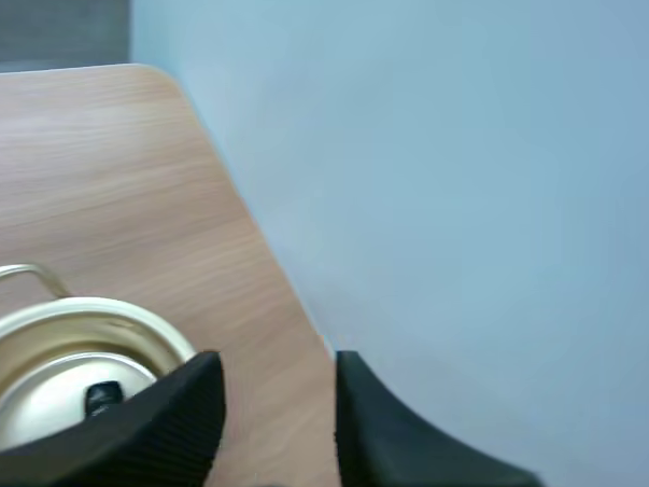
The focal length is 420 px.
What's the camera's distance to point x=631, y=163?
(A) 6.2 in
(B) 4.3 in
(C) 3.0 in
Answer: (A)
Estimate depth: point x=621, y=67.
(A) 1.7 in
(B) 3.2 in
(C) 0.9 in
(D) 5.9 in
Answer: (D)
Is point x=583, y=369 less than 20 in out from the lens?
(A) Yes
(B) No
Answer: (A)
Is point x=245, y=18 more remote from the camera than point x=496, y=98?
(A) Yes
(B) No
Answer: (A)
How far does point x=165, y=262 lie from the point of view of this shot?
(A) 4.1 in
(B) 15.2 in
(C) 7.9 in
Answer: (B)
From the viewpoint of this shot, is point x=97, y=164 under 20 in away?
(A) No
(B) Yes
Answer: (B)
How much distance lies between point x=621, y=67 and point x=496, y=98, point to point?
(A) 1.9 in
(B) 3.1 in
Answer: (A)
